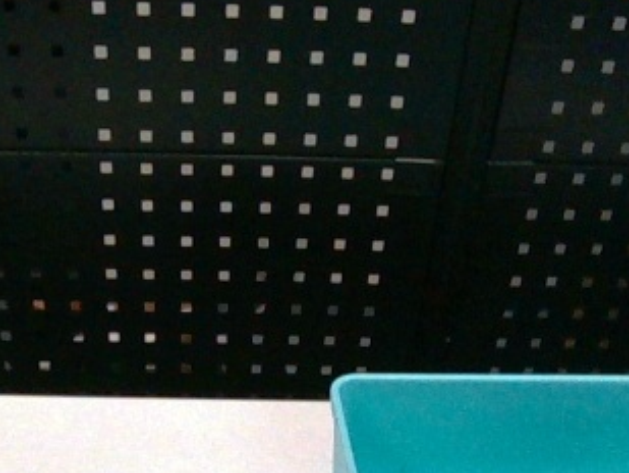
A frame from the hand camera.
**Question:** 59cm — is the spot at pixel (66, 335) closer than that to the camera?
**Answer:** no

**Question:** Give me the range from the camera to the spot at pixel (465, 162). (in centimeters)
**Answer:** approximately 76.4cm

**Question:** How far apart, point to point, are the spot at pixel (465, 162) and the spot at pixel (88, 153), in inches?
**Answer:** approximately 13.1in

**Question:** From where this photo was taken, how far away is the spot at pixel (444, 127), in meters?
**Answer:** approximately 0.752m

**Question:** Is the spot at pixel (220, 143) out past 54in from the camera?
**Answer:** no

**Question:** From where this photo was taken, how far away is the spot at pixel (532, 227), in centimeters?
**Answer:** approximately 79.0cm

